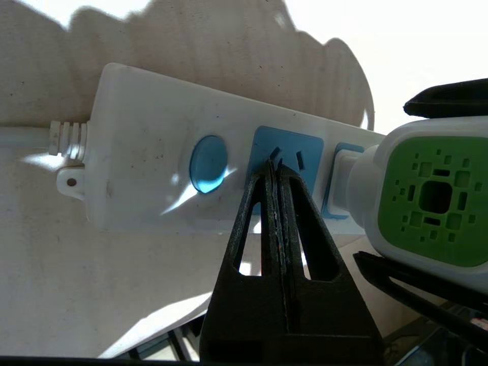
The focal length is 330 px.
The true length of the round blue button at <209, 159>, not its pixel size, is 2.2 centimetres.
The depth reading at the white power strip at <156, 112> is 10.7 centimetres.
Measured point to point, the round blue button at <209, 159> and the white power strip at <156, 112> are 2.6 centimetres apart.
